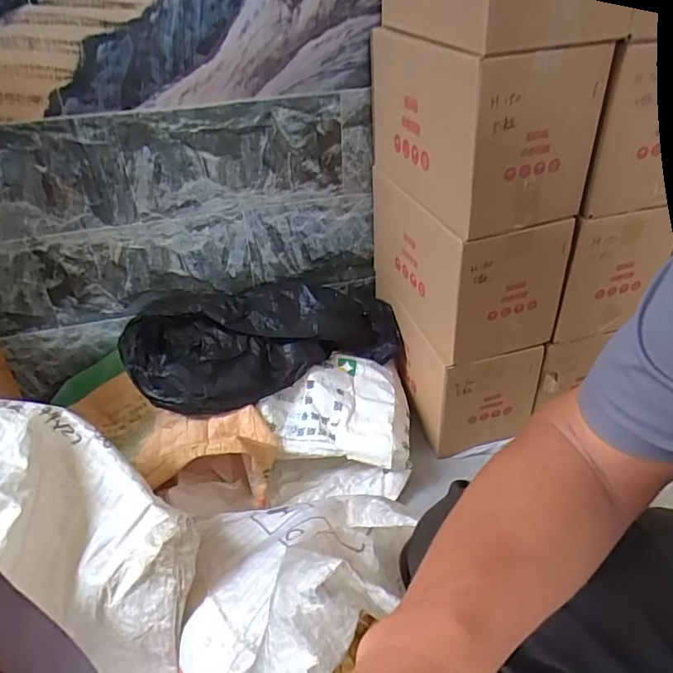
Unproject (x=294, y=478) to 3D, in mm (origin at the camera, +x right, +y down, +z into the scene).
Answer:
(-82, 278, 1040)

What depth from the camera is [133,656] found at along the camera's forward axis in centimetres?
71.5

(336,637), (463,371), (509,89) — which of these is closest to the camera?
(336,637)

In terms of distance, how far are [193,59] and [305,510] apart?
2.590ft

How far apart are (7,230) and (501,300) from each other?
85.7cm

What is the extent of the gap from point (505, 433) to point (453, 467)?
123 millimetres

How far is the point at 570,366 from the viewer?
0.998 metres

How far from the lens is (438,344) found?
0.942m

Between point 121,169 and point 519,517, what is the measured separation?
2.926ft

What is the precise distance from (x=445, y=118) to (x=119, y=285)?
27.35 inches

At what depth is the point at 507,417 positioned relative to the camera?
40.35 inches

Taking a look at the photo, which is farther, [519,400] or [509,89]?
[519,400]

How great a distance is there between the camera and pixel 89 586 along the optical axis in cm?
68.0

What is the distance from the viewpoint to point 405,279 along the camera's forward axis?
41.20 inches

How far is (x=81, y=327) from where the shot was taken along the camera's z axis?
1.100m

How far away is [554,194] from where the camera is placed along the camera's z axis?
0.788 metres

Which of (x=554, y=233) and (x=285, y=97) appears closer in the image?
(x=554, y=233)

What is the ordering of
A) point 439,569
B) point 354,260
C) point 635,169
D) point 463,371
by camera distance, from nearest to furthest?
point 439,569 → point 635,169 → point 463,371 → point 354,260

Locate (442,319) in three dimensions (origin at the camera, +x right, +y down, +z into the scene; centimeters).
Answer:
(18.6, -3.0, 92.9)

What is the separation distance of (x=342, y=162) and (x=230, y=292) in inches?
14.56

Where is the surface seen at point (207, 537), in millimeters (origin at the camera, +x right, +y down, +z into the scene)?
(-191, 298, 782)

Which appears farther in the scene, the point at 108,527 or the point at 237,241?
the point at 237,241

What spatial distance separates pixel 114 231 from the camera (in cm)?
100.1
